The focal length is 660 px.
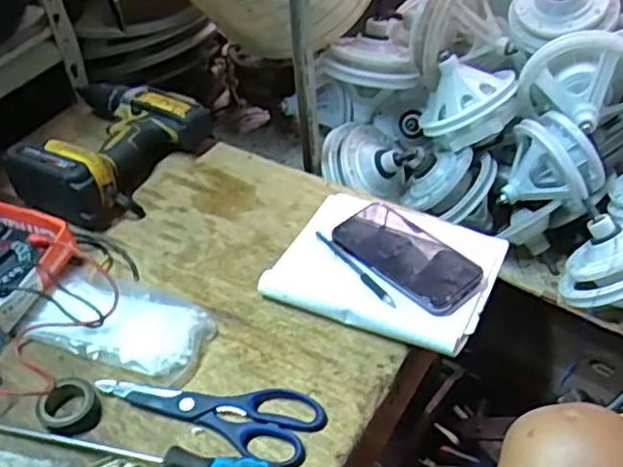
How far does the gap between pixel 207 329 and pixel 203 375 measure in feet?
0.171

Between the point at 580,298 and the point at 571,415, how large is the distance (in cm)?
39.9

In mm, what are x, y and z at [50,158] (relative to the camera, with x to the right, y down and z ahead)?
(-286, -81, 757)

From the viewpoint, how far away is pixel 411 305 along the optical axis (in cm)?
65.9

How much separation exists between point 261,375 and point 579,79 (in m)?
0.566

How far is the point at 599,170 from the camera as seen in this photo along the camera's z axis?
2.745 feet

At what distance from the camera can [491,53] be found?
91.2cm

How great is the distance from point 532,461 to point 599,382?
1.513 feet

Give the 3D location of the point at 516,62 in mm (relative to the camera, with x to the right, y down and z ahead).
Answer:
(291, -243, 941)

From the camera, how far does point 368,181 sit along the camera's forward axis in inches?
36.34

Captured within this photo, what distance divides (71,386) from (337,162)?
46.2 centimetres

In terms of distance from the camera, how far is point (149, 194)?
0.832 meters

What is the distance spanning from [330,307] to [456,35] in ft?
1.565

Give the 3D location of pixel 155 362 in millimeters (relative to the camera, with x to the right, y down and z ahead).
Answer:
(-146, 121, 629)

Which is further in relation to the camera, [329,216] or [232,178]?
[232,178]

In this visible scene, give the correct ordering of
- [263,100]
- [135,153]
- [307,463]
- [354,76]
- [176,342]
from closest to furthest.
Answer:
[307,463] → [176,342] → [135,153] → [354,76] → [263,100]

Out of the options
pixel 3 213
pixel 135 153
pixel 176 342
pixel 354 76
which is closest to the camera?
pixel 176 342

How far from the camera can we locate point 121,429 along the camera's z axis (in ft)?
1.960

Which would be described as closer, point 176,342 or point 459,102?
point 176,342

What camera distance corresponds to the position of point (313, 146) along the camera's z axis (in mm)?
913

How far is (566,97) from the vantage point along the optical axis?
864 millimetres

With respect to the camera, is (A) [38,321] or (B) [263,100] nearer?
(A) [38,321]

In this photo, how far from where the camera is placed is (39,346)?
2.171 ft
